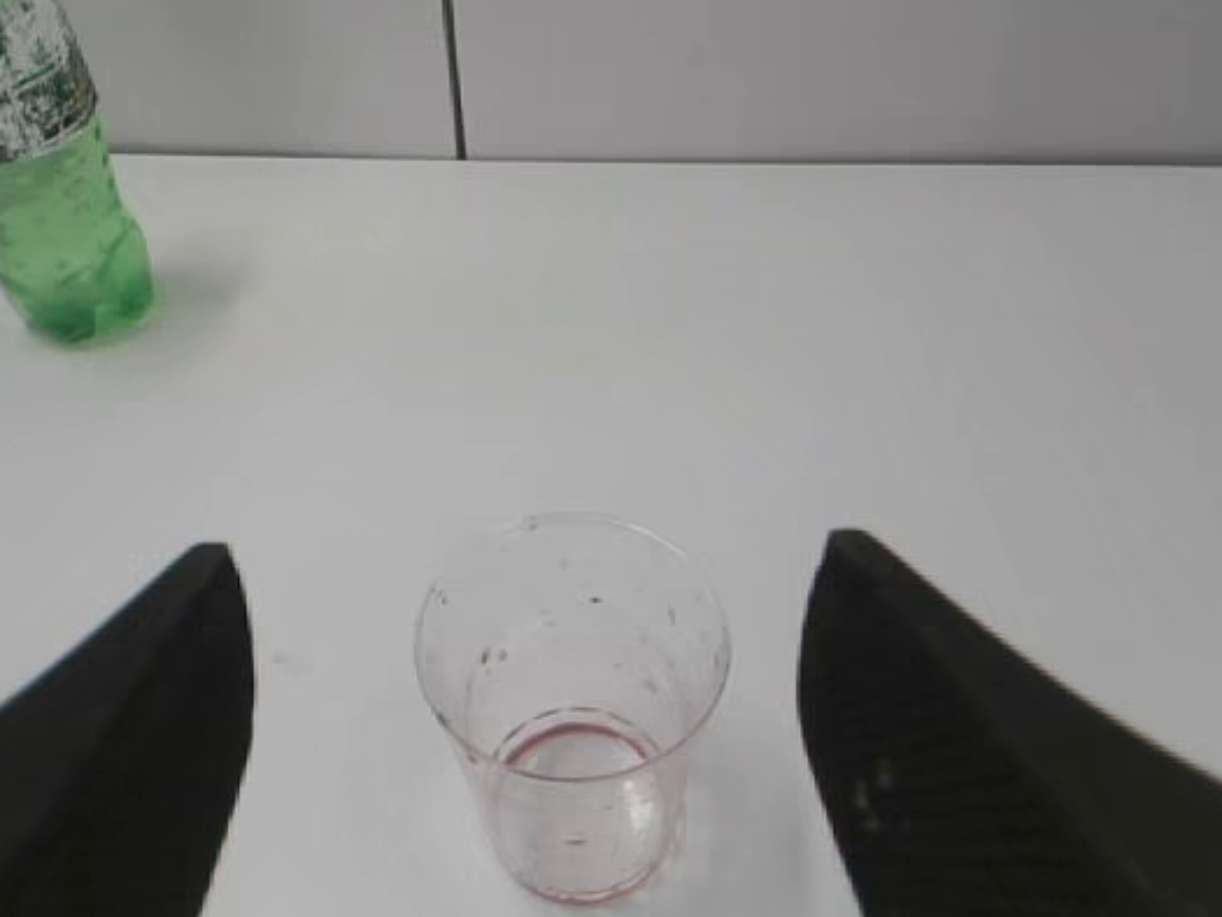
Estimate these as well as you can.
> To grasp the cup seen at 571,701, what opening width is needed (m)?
A grasp on the cup seen at 571,701 requires a jaw opening of about 0.067m.
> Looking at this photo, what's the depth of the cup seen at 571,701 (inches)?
From the lens, the cup seen at 571,701 is about 13.9in away.
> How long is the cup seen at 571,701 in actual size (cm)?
The actual length of the cup seen at 571,701 is close to 10.2cm.
